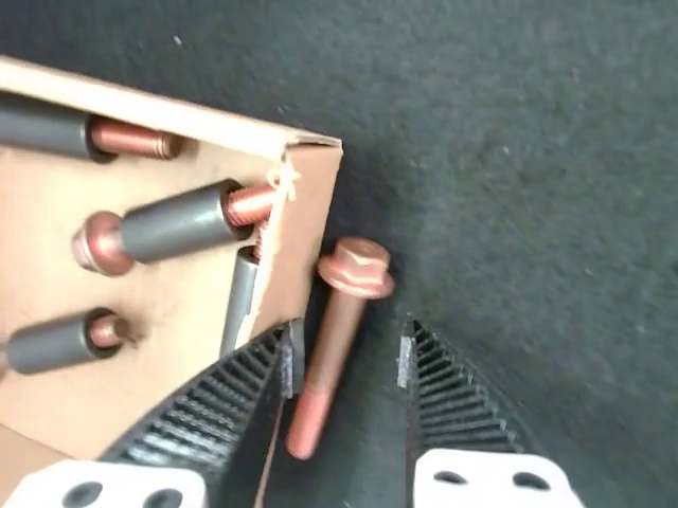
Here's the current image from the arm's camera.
Q1. How far would I have to move to get from the bare copper bolt at (331, 358) to pixel (537, 235) in a straight line? Reply in plain English.
A1. My estimate is 66 millimetres.

Q2. Give the 3D distance separating pixel (264, 346) and the black desk at (530, 159). Reply in plain English.
A2. I'd say 81 millimetres.

Q3. I'd like the distance from the camera to the black desk at (530, 159). Reply in plain English.
A3. It's roughly 123 millimetres from the lens.

Q4. How far from the camera would you say the bare copper bolt at (331, 358) is? Reply in plain English.
A4. Roughly 142 millimetres.

Q5. Q: distance between pixel (561, 307) and pixel (417, 61)? Reply in plain English.
A5. Somewhere around 75 millimetres.

Q6. What is the depth value of pixel (668, 344)? Reply in plain English.
A6. I'd say 124 millimetres.

